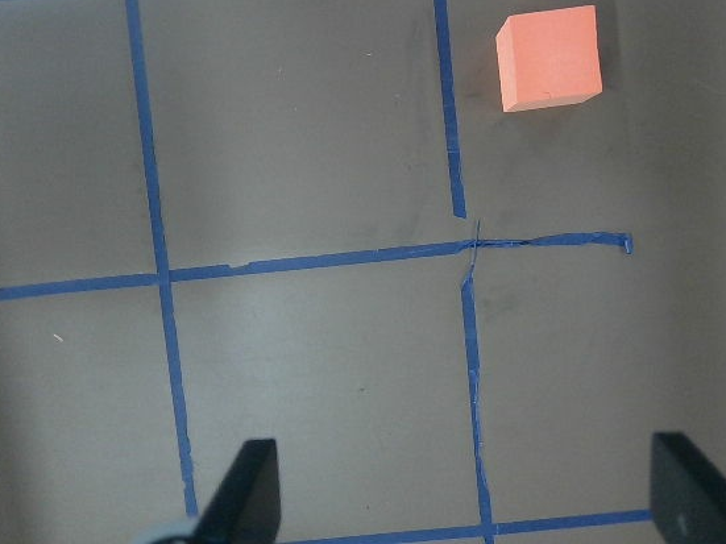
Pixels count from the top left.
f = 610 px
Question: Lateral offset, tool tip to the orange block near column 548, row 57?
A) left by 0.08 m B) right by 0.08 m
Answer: B

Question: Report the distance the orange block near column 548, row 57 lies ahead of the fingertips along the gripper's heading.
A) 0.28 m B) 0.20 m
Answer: A

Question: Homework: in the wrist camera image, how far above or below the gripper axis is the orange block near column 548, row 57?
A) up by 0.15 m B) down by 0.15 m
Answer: A

